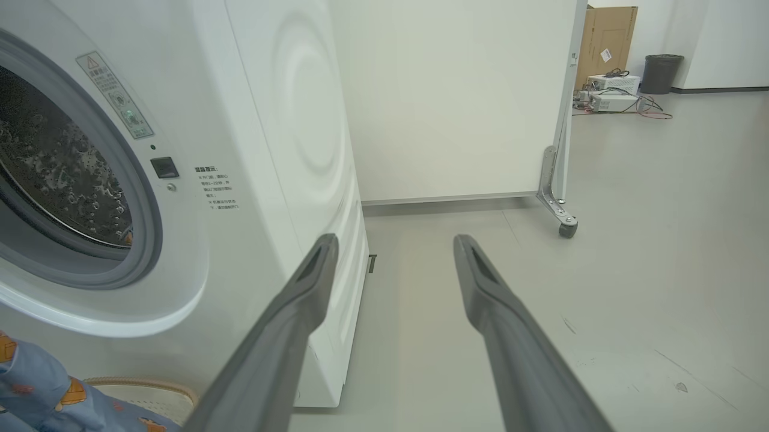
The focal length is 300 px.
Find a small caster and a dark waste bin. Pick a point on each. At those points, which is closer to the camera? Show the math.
Small caster: at (567, 230), depth ≈ 87.2 cm
Dark waste bin: at (663, 63), depth ≈ 277.4 cm
Comparison: 87.2 < 277.4
Answer: small caster
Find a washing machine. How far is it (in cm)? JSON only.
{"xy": [180, 183], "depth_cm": 29.7}
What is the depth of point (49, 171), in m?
0.423
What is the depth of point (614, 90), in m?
2.613
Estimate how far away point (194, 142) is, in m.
0.260
